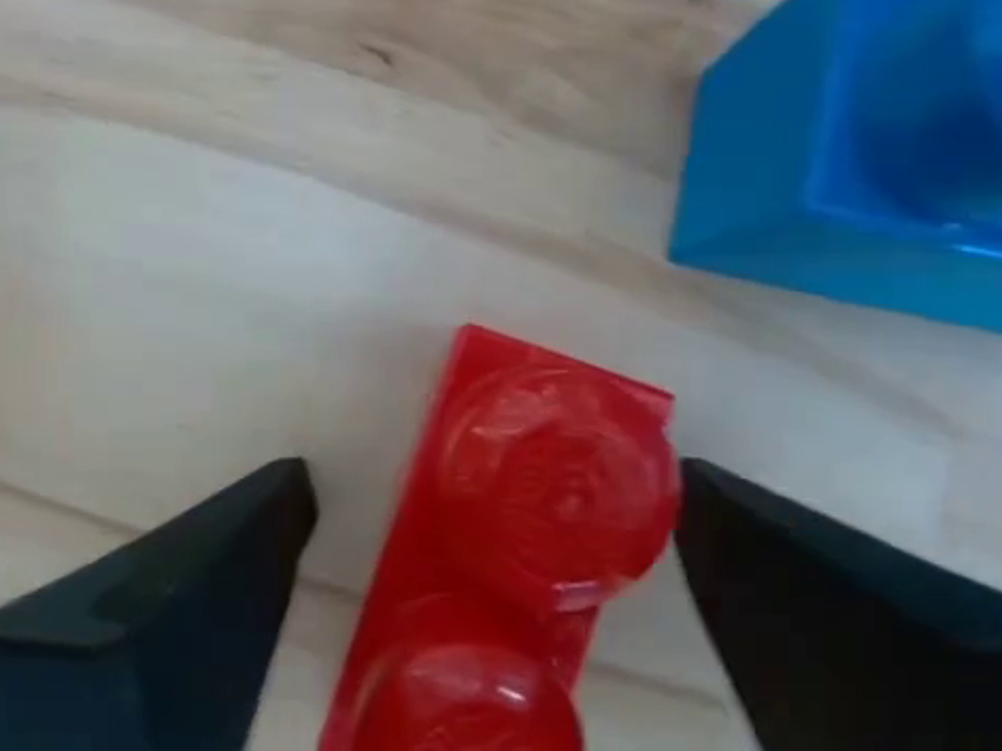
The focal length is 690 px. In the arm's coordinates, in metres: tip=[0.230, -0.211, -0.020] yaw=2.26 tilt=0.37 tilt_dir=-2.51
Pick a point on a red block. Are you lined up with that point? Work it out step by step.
Red block: pixel (532, 515)
Where the gripper would land: (490, 488)
Offset right in the image ≈ 0.000 m
Offset up in the image ≈ 0.004 m
Image right, in the arm's axes = (cos(yaw), sin(yaw)) = (cos(2.26), sin(2.26)) = (-0.636, 0.772)
Image up, in the arm's axes = (-sin(yaw), cos(yaw)) = (-0.772, -0.636)
Move = offset right · image right + offset up · image up = 0.000 · (-0.636, 0.772) + 0.004 · (-0.772, -0.636) = (-0.003, -0.003) m
Target = tip + move = (0.230, -0.211) + (-0.003, -0.003) = (0.227, -0.214) m
Distance to move = √((-0.003)² + (-0.003)²) = 0.004 m
Lined up (within 0.02 m)? 0.004 < 0.02, so yes
